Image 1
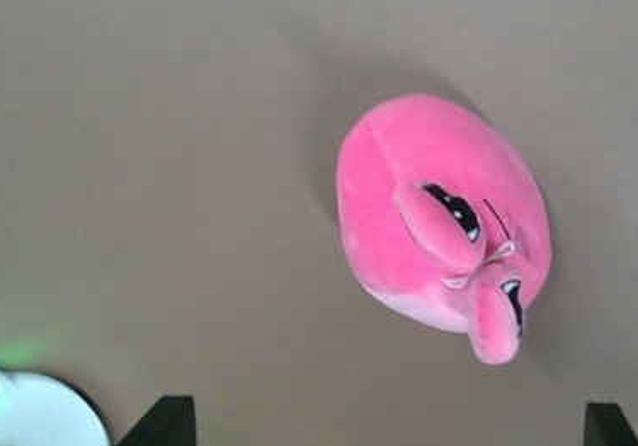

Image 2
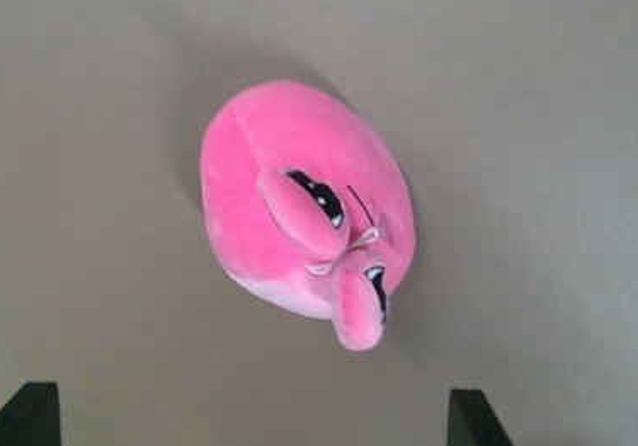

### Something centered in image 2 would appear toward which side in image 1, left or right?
Right

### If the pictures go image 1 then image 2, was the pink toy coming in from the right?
Yes

